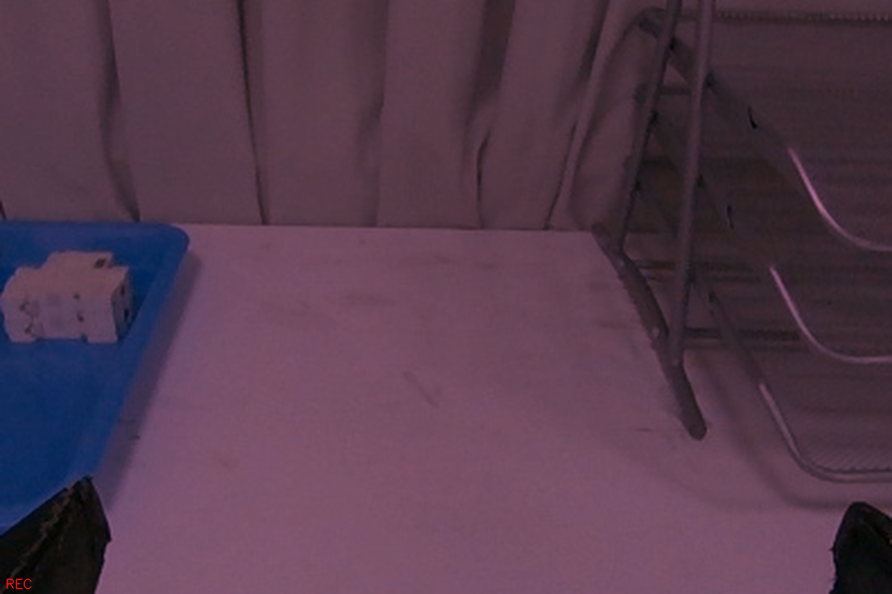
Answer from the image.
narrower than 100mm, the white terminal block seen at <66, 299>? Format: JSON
{"result": true}
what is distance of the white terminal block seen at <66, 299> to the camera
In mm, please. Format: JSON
{"result_mm": 587}
